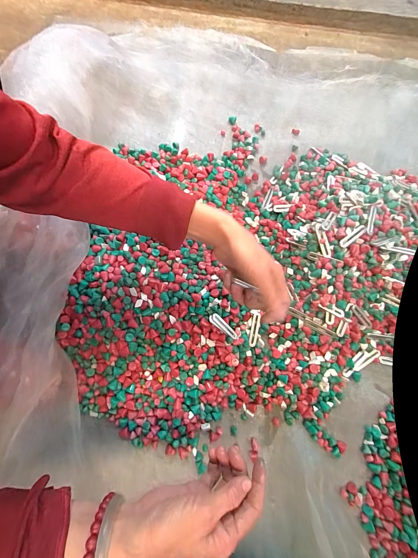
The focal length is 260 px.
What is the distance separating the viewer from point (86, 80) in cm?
49.8

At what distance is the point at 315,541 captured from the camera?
371mm

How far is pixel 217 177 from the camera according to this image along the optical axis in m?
0.521

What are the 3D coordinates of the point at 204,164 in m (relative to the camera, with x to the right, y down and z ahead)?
(-0.009, -0.232, 0.529)

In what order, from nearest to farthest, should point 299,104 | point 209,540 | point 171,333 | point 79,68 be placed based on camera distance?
point 209,540 < point 171,333 < point 79,68 < point 299,104

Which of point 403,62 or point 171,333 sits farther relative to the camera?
point 403,62

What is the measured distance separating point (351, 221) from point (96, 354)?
18.78 inches

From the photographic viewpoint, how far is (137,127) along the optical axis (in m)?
0.545

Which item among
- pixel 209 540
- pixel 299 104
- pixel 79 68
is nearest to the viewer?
pixel 209 540

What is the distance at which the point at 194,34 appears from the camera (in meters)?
0.593

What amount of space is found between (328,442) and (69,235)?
0.554 meters

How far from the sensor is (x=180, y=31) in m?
0.594

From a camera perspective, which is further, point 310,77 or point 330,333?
point 310,77

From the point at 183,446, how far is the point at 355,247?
421 millimetres

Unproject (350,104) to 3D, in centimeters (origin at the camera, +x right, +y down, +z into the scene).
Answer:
(31.4, -38.6, 58.0)

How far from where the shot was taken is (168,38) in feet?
1.910

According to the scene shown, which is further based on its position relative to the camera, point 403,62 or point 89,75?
point 403,62

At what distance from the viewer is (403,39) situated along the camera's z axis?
87.6 centimetres

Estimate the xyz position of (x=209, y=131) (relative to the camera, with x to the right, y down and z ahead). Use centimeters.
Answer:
(0.0, -31.5, 55.8)

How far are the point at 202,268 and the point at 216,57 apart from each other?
49.3 cm

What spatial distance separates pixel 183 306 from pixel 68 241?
23.7 centimetres

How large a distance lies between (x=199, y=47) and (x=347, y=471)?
0.871 m

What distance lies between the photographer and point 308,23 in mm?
848
